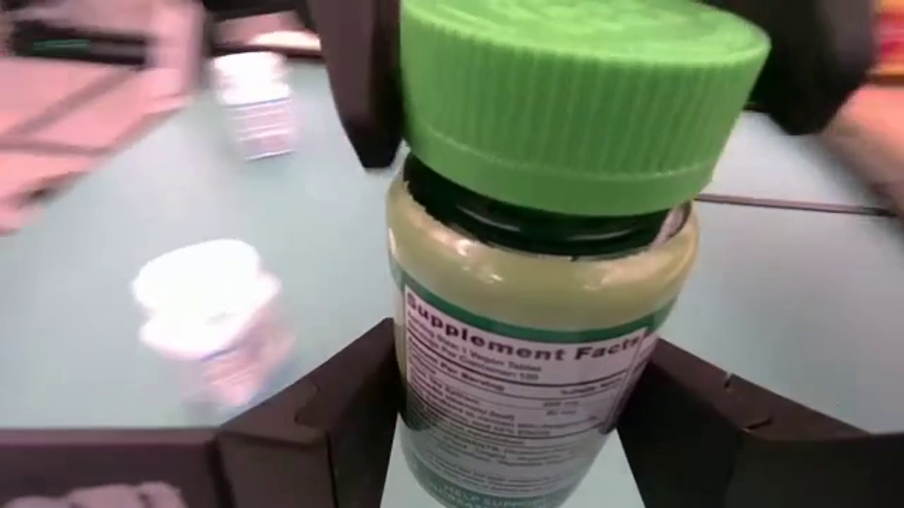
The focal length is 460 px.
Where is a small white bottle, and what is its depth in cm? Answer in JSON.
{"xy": [205, 289], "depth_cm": 20.2}
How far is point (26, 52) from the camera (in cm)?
57.9
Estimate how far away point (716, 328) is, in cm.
31.3
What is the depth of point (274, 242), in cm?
35.0
